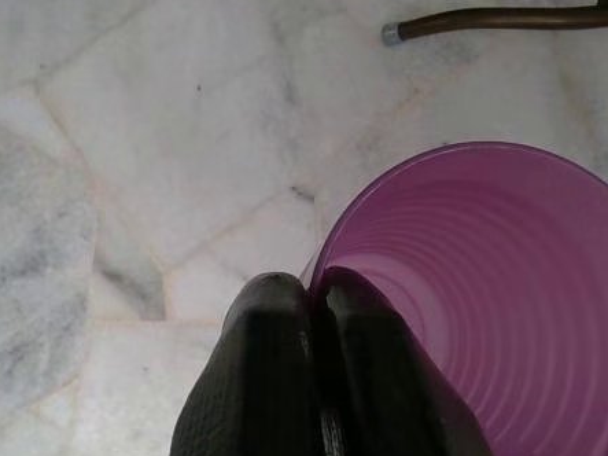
depth reading for the spot at pixel (37,10): 774 mm
measured depth of the spot at pixel (347,274): 94 mm
3D distance between the spot at pixel (88,264) and the spot at pixel (136,171): 135 mm
deeper of the spot at pixel (476,334) and the spot at pixel (136,171): the spot at pixel (136,171)
